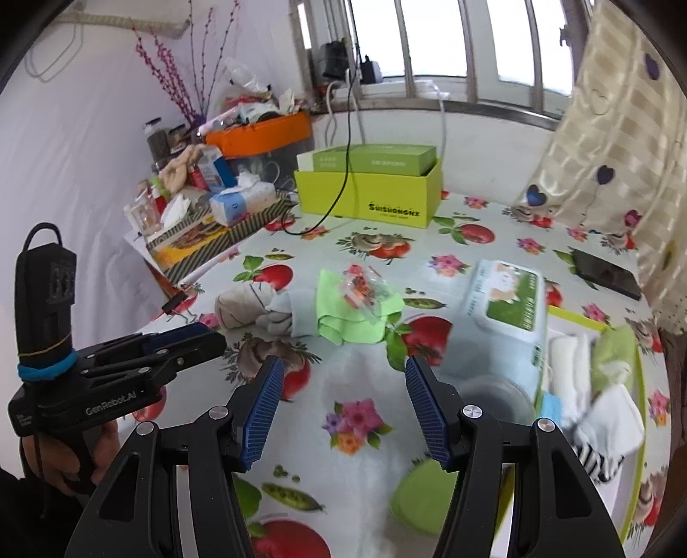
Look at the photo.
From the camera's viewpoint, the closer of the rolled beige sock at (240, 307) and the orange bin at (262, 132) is the rolled beige sock.
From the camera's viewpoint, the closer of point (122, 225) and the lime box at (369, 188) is the lime box at (369, 188).
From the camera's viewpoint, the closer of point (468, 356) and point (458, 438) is point (458, 438).
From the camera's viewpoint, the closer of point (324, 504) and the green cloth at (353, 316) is point (324, 504).
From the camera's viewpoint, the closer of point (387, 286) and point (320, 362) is point (320, 362).
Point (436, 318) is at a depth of 29 centimetres.
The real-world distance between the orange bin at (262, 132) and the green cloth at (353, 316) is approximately 50 centimetres.
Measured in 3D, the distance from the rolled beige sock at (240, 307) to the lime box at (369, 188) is 30 centimetres.
